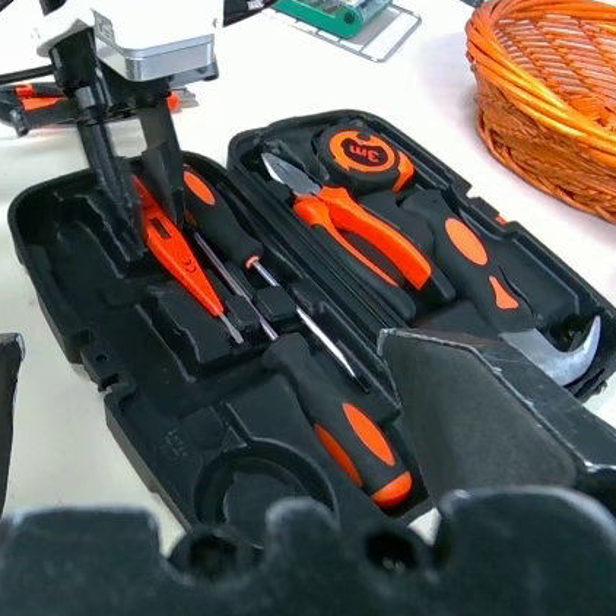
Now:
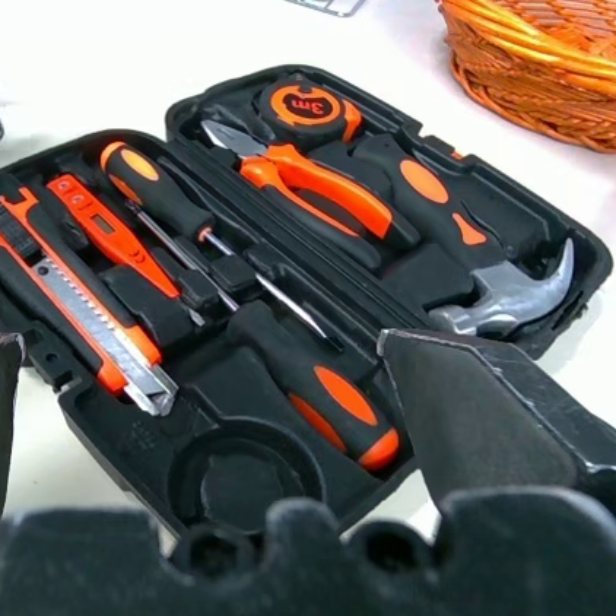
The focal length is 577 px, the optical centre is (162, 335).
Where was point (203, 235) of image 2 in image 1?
[250, 263]
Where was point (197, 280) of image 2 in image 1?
[241, 306]
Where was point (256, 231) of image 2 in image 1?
[301, 266]
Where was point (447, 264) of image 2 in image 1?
[478, 324]
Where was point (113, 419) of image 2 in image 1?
[151, 425]
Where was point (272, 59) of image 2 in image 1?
[328, 97]
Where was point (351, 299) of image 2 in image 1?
hidden
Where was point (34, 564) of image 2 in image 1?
on the gripper
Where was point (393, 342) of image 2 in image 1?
on the gripper
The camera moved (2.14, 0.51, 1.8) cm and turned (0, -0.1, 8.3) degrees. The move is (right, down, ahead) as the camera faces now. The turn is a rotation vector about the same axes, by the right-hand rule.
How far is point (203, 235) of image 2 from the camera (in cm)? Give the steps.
Match in image 1: (250, 263)
Lens distortion: small
Corrected for the turn = (250, 263) rotated by (0, 0.1, -8.3) degrees = (240, 251)
Shift in x = 240 - 203 = 37 px
Pixels from centre = 240 - 162 = 78 px
Depth = (focal length * move right - pixels from centre * move ahead) / shift = (577 * 2.14 - 78 * 1.8) / 37 = (1234.78 - 140.4) / 37 = 1094.38 / 37 = 29.6 cm
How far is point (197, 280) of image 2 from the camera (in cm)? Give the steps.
Match in image 1: (241, 306)
Lens distortion: small
Corrected for the turn = (241, 306) rotated by (0, 0.1, -8.3) degrees = (237, 295)
Shift in x = 237 - 197 = 40 px
Pixels from centre = 237 - 162 = 75 px
Depth = (focal length * move right - pixels from centre * move ahead) / shift = (577 * 2.14 - 75 * 1.8) / 40 = (1234.78 - 135) / 40 = 1099.78 / 40 = 27.5 cm
